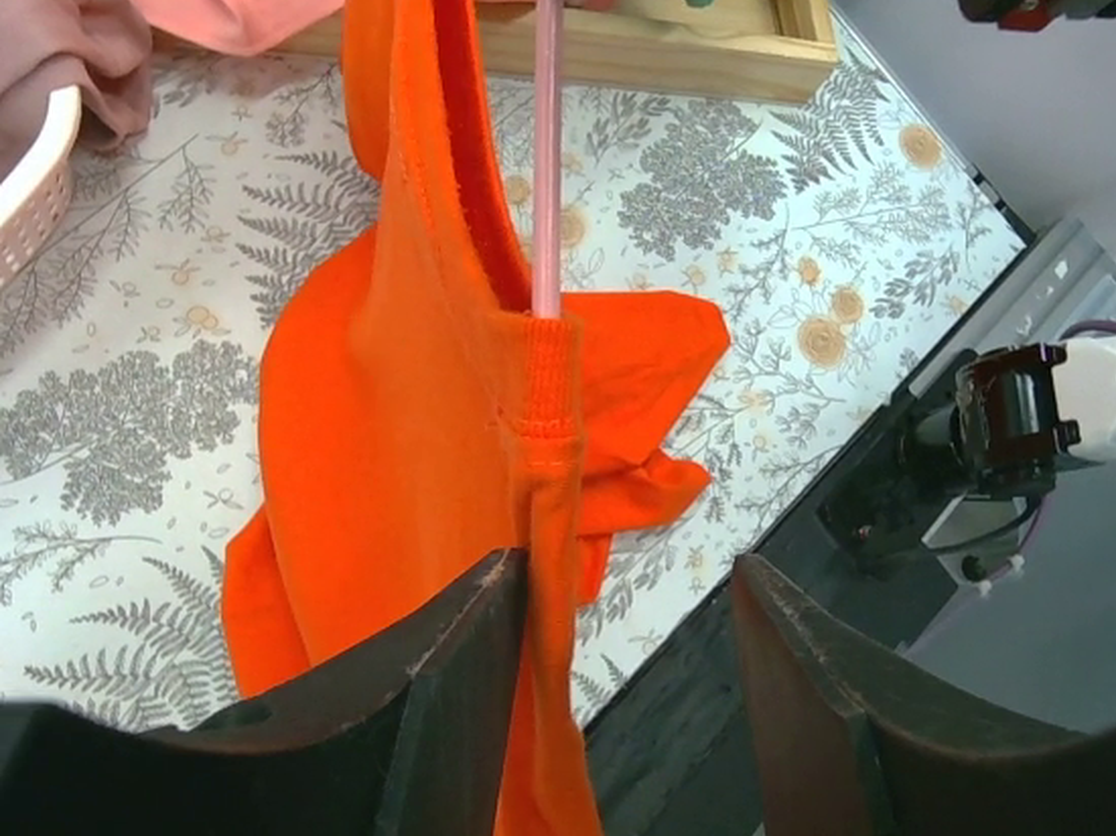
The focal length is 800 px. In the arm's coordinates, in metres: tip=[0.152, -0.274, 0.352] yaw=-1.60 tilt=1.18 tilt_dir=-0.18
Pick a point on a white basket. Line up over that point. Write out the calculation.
White basket: pixel (37, 189)
Where the gripper would land: (422, 650)
Error right in the image ≈ -0.197 m
Error up in the image ≈ 0.194 m
Image right, in the arm's axes = (cos(yaw), sin(yaw)) = (cos(-1.60), sin(-1.60)) = (-0.029, -1.000)
Image up, in the arm's axes = (-sin(yaw), cos(yaw)) = (1.000, -0.029)
Move = error right × image right + error up × image up = -0.197 × (-0.029, -1.000) + 0.194 × (1.000, -0.029) = (0.200, 0.191) m
Goal = tip + move = (0.152, -0.274) + (0.200, 0.191) = (0.352, -0.083) m
Distance to move = √(0.200² + 0.191²) = 0.277 m
Lined up before moving (within 0.02 m)? 0.277 ≥ 0.02, so no
